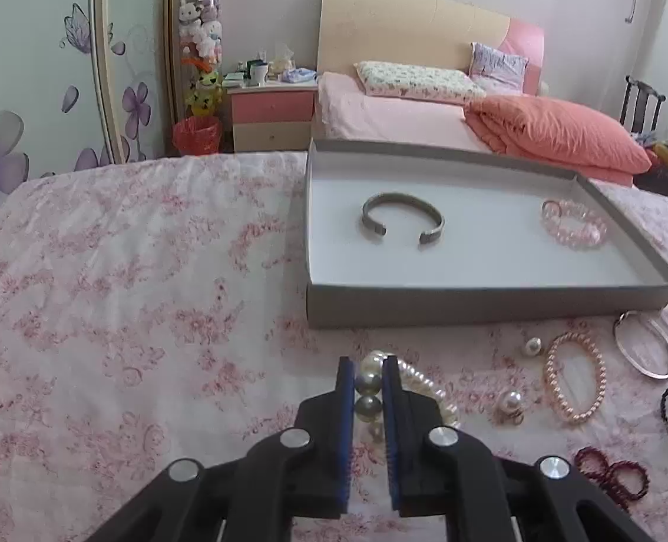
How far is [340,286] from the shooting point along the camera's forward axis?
0.187 metres

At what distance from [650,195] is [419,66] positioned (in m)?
1.820

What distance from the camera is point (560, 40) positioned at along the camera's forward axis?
1.836 m

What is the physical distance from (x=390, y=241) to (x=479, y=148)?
1210 mm

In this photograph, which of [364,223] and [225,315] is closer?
[225,315]

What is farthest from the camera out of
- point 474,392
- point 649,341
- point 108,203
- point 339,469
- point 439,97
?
point 439,97

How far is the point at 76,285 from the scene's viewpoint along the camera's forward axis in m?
0.223

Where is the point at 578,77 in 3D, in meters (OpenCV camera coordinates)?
(1.842, -1.532, 2.023)

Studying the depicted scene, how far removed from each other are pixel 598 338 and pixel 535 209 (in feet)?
0.560

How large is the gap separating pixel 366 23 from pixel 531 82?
3.887 feet

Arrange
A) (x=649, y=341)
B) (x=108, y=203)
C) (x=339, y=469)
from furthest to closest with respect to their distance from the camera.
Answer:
(x=108, y=203) > (x=649, y=341) > (x=339, y=469)

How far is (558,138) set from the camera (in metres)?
1.028

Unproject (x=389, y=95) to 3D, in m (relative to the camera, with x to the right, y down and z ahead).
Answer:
(0.259, -0.868, 1.625)

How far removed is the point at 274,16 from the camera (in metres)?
1.702

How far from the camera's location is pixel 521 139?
106.8 centimetres

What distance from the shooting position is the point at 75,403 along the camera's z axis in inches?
6.20

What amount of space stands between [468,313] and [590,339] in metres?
0.105

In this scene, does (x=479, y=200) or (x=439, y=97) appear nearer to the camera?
(x=479, y=200)

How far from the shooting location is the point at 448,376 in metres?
0.190

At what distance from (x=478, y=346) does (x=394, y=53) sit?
7.031 ft

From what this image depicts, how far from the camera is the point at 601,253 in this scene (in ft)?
0.952

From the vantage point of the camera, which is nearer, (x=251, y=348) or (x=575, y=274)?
(x=251, y=348)

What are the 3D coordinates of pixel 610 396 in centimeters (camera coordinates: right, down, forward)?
(17.8, 8.2, 17.4)
